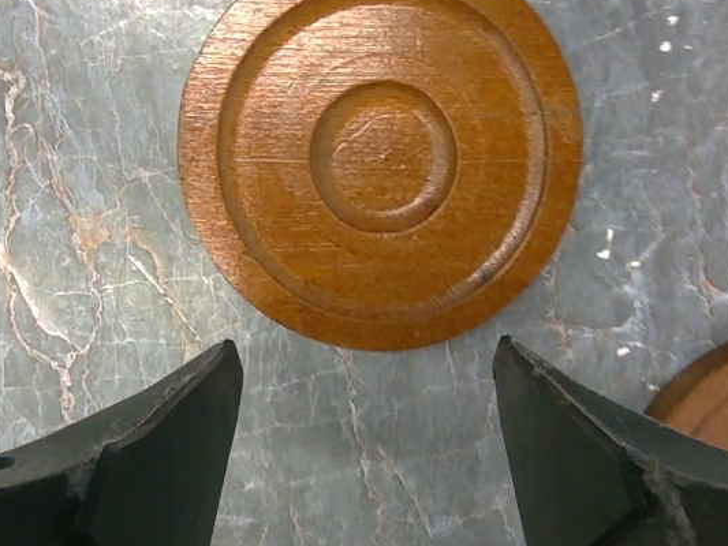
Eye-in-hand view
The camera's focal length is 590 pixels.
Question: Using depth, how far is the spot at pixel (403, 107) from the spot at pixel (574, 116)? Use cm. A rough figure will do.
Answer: My estimate is 5 cm.

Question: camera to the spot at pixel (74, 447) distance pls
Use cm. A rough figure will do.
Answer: The spot at pixel (74, 447) sits about 8 cm away.

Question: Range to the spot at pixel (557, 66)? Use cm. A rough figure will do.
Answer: Estimated at 16 cm.

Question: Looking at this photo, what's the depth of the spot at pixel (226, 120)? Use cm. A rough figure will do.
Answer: Somewhere near 16 cm.

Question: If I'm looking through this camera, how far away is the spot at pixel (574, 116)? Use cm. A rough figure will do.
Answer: The camera is 16 cm from the spot at pixel (574, 116).

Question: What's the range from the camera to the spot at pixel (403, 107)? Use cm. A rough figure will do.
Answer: It's about 16 cm away.

